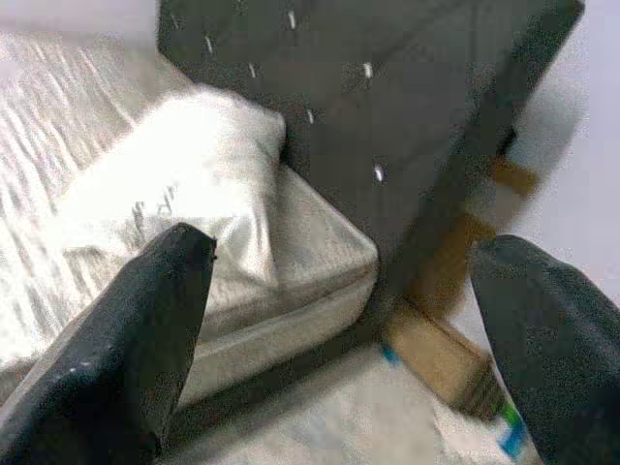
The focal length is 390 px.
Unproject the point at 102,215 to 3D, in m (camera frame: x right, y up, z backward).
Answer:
(-0.330, 0.023, -0.627)

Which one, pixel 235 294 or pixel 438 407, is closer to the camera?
pixel 235 294

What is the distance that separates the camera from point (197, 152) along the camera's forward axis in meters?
0.705

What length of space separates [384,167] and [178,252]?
83.5 centimetres

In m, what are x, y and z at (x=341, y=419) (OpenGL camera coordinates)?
(0.080, -0.470, -0.970)

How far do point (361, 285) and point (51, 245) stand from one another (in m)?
0.596

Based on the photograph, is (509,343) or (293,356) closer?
(509,343)

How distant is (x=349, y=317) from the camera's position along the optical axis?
3.046 ft

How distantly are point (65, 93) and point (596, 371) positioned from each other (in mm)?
1298

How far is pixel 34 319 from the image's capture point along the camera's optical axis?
52.3 cm

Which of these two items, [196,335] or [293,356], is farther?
[293,356]

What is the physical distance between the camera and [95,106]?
107.0cm

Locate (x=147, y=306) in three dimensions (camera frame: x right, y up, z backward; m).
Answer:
(-0.027, -0.013, -0.066)

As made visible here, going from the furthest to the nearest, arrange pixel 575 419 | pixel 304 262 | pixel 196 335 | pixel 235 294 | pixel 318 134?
pixel 318 134, pixel 304 262, pixel 235 294, pixel 196 335, pixel 575 419

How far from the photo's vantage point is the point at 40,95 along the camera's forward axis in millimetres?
1024

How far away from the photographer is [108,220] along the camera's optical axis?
0.626 metres

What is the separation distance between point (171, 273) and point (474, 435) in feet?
3.985

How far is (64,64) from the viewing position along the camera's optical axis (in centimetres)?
122.6

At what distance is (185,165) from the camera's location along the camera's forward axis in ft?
2.208

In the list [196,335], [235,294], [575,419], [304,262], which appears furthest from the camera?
[304,262]

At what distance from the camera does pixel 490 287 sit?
0.093 meters

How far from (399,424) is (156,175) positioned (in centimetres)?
84.5

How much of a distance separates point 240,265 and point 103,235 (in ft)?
0.740
